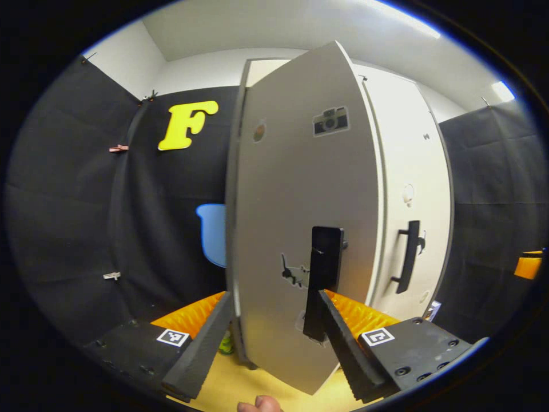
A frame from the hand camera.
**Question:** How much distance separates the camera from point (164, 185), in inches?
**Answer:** 29.3 in

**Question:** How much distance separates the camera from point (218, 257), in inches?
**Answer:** 30.5 in

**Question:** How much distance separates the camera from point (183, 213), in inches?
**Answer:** 29.9 in

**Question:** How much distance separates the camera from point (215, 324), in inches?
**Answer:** 3.5 in

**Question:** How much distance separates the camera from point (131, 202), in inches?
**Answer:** 27.3 in

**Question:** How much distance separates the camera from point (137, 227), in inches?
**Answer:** 27.3 in

